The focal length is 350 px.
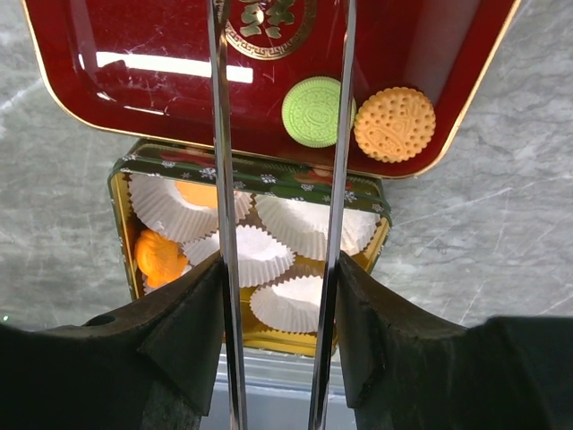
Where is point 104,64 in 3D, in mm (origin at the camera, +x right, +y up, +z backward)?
(-114, 90, -210)

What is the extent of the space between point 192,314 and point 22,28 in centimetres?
21.7

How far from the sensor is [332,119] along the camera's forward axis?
0.702 ft

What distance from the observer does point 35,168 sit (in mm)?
265

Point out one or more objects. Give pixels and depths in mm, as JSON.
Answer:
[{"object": "green-walled tin", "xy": [260, 176], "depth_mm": 208}, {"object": "tan cookie", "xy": [395, 124], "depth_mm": 211}, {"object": "red tray", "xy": [89, 98], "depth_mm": 217}, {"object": "green cookie", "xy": [315, 111], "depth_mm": 212}]

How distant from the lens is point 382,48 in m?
0.197

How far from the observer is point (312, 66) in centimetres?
20.5

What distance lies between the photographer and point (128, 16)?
0.633 ft

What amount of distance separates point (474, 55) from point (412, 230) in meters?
0.137

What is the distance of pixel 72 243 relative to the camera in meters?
0.314

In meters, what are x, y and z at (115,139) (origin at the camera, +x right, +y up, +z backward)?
(-0.124, 0.052, -0.245)

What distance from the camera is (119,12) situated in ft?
0.630

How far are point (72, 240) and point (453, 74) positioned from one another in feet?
1.068

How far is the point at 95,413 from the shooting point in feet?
0.180

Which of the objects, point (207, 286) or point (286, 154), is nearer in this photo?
point (207, 286)

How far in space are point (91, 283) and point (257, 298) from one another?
0.574ft

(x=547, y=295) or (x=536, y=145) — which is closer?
(x=536, y=145)

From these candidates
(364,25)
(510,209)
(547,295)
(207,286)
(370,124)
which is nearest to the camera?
(207,286)
